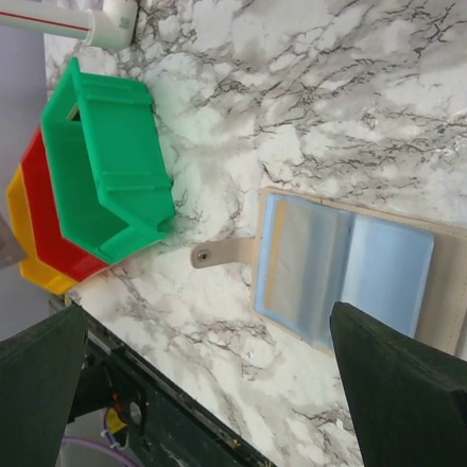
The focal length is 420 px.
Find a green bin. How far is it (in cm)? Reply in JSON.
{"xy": [111, 185], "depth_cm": 37.0}
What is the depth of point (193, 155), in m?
0.39
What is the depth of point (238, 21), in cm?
31.9
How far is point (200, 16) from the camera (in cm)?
35.5
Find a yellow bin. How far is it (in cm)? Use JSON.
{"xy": [48, 281], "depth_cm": 64.8}
